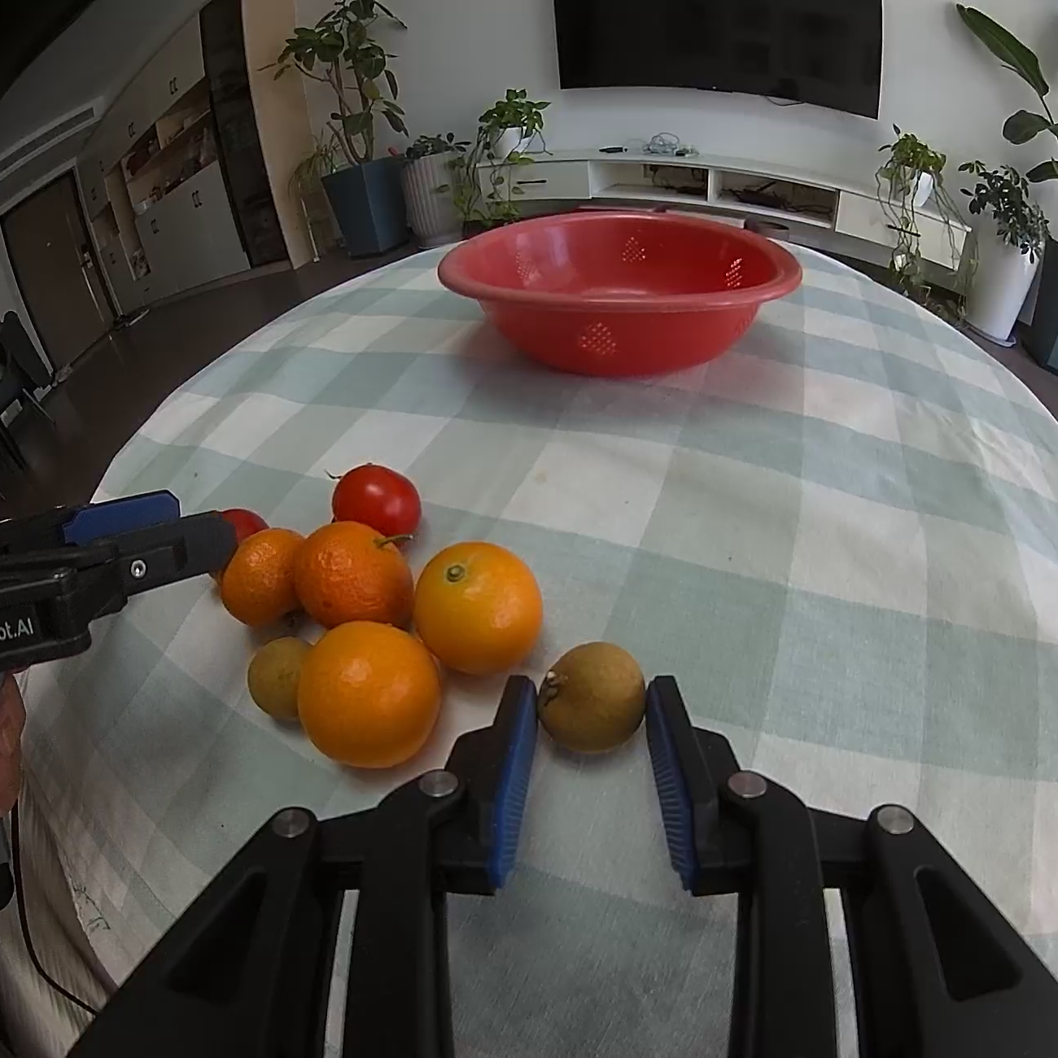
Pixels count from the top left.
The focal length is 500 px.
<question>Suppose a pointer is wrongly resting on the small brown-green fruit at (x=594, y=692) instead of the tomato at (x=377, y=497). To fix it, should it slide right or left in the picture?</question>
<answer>Left.</answer>
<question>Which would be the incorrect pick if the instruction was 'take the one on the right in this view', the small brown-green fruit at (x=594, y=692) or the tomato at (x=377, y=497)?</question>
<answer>The tomato.</answer>
